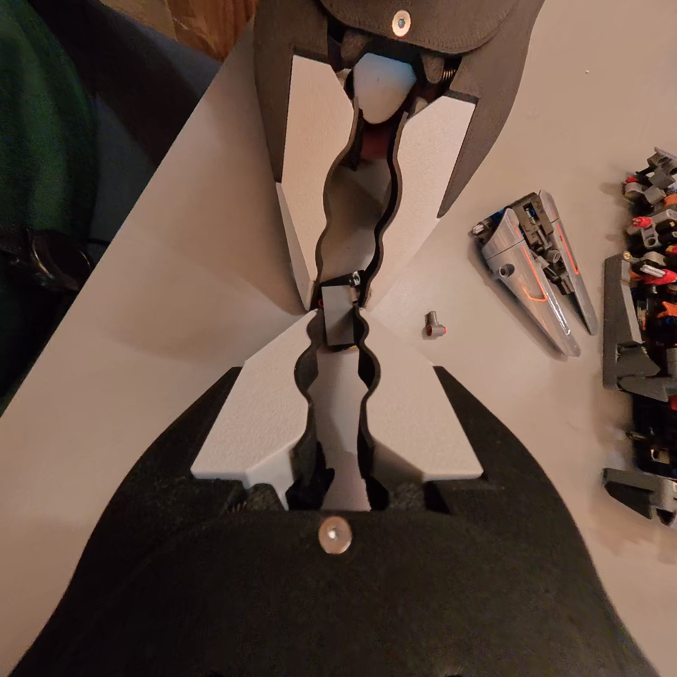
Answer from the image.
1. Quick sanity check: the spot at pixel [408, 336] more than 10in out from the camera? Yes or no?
No
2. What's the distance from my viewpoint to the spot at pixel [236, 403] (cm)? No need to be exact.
8cm
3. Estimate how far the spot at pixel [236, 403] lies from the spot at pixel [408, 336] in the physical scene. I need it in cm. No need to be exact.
12cm
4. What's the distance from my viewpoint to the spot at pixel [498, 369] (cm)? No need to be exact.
18cm
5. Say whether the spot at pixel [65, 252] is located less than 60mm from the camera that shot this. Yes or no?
No
